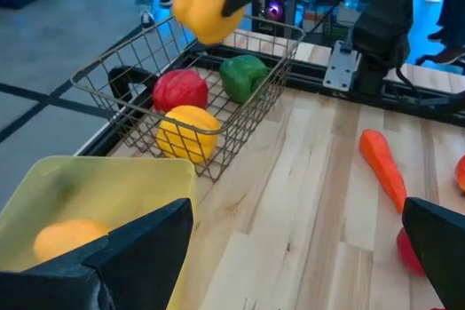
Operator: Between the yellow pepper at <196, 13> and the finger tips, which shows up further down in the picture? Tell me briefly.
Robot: In the picture, the finger tips appear further down.
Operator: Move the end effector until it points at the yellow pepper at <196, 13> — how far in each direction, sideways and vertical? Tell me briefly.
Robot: Move 0.091 m left and 0.101 m up.
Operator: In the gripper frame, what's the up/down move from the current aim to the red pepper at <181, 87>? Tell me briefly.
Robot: Go 0.014 m up.
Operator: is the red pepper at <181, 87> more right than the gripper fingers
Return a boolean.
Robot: False
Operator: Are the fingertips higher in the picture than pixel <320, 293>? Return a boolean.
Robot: True.
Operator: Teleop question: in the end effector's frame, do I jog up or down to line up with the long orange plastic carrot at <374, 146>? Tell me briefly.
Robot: It's down in the gripper's frame.
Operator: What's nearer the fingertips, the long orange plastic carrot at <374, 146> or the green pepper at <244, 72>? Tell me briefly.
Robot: Go with the long orange plastic carrot.
